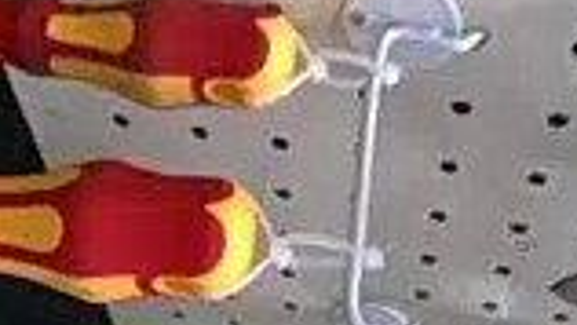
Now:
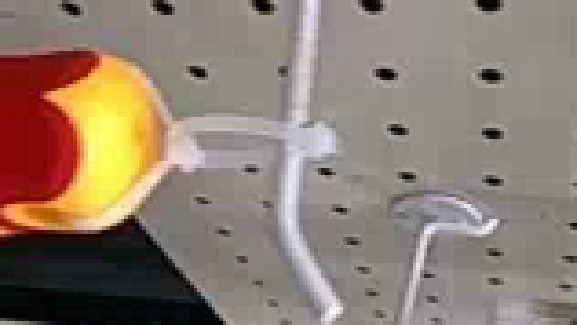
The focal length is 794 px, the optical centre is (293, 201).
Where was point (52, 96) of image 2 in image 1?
[210, 207]
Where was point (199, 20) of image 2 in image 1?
[227, 146]
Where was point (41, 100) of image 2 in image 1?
[203, 209]
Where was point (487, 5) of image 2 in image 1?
[448, 167]
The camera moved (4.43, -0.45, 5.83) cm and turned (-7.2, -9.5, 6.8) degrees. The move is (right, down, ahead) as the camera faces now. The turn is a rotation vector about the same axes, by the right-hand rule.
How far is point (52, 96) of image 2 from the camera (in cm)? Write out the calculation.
Match in image 1: (210, 207)
Lens distortion: small
Without the rotation = (210, 207) rotated by (7.2, 9.5, -6.8) degrees = (337, 109)
Shift in x = 337 - 52 = 285 px
Pixels from centre = 337 - 293 = 44 px
Depth = (focal length · move right - pixels from centre · move ahead) / shift = (794 · 4.43 - 44 · 5.83) / 285 = (3517.42 - 256.52) / 285 = 3260.9 / 285 = 11.4 cm
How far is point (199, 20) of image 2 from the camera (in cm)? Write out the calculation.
Match in image 1: (227, 146)
Lens distortion: small
Without the rotation = (227, 146) rotated by (7.2, 9.5, -6.8) degrees = (347, 45)
Shift in x = 347 - 199 = 148 px
Pixels from centre = 347 - 293 = 54 px
Depth = (focal length · move right - pixels from centre · move ahead) / shift = (794 · 4.43 - 54 · 5.83) / 148 = (3517.42 - 314.82) / 148 = 3202.6 / 148 = 21.6 cm
